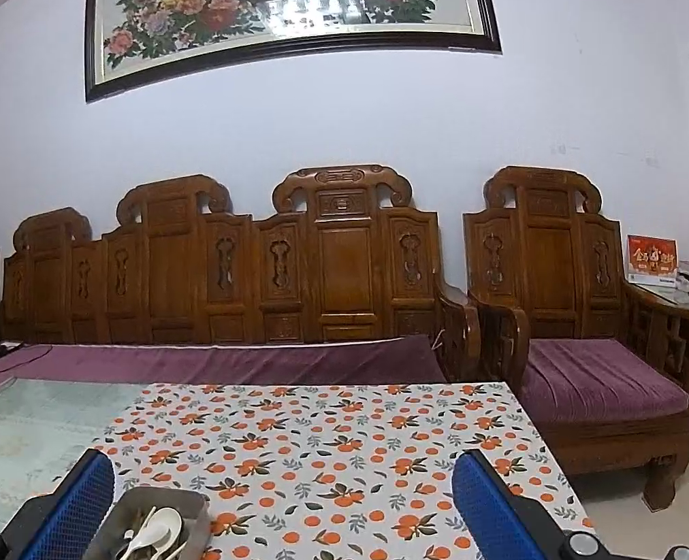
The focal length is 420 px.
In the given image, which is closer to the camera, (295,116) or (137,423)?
(137,423)

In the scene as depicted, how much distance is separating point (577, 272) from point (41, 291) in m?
2.385

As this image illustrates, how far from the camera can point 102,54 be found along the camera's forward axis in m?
1.525

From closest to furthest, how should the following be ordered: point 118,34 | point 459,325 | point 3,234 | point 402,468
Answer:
point 402,468
point 459,325
point 118,34
point 3,234

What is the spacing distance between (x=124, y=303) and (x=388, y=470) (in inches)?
57.02

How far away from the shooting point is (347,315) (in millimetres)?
1542

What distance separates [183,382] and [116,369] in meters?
0.324

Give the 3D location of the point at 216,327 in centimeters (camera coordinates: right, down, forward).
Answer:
(-49.6, 18.2, 157.6)

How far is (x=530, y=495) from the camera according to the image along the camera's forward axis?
514 mm

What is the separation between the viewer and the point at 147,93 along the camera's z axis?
157.4 centimetres

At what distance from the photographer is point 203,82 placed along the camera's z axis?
155.9 centimetres

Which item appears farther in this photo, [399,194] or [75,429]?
[399,194]

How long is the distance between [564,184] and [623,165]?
0.362 m

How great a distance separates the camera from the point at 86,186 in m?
1.655

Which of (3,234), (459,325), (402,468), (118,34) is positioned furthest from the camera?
(3,234)

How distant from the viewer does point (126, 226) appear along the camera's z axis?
64.43 inches

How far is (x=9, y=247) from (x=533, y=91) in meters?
2.632

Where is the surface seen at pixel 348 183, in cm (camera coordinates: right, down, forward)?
(2.0, -36.6, 156.5)

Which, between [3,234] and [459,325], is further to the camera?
[3,234]

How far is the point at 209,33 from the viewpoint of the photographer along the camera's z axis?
1.501 meters

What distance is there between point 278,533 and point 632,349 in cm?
147.5

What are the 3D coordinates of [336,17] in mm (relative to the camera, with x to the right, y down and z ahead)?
(10, -1073, 1468)

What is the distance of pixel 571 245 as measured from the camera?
149.2 centimetres
